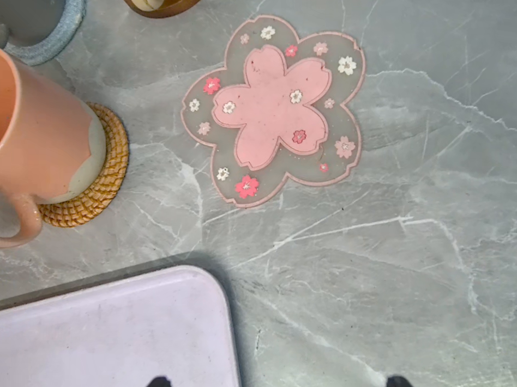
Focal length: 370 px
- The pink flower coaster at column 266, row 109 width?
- 0.148m
